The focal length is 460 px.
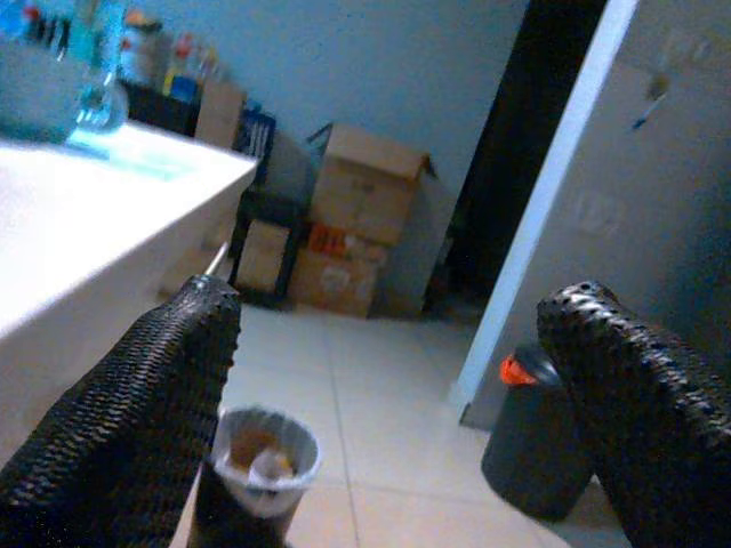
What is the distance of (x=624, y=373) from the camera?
73 millimetres

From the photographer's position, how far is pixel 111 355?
0.219 feet

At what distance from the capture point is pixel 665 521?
6.4cm

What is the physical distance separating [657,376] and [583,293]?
0.075 feet

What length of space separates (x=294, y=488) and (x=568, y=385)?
0.91 meters

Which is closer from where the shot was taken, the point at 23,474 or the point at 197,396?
the point at 23,474

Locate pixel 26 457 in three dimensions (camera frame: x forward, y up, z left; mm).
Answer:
(54, -23, 40)

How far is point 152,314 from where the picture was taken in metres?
0.08

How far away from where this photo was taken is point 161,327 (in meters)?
0.07

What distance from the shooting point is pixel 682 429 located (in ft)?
0.20

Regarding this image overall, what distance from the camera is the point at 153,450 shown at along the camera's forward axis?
61 millimetres

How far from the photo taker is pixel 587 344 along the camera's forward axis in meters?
0.08

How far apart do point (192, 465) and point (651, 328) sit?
0.08m

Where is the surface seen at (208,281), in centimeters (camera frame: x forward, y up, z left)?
(9.3, -0.3, 3.2)

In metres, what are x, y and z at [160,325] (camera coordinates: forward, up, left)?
(0.073, -0.010, 0.033)

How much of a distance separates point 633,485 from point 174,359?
7.2 centimetres

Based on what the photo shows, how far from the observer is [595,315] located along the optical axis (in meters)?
0.08

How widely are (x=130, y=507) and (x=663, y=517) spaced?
72mm
